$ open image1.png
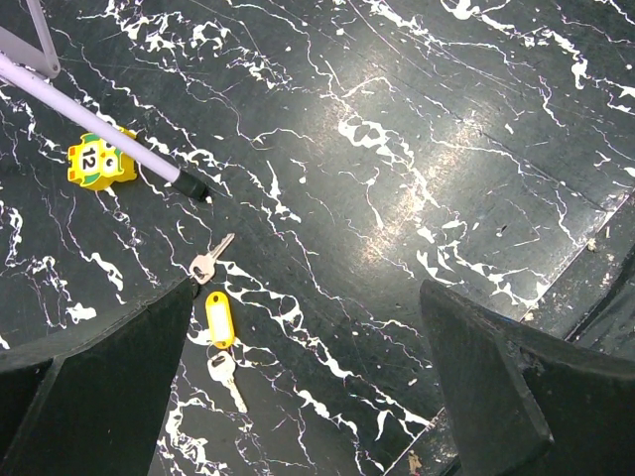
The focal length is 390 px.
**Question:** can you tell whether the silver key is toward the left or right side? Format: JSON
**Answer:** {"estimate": "left"}

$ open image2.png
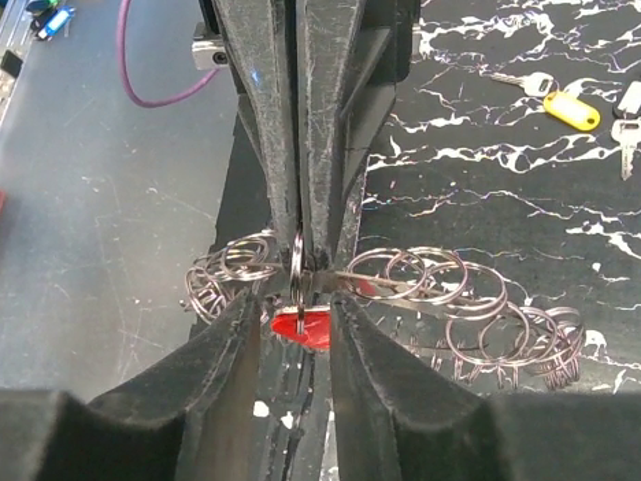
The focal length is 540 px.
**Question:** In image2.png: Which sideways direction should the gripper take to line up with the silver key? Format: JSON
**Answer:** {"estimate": "right"}

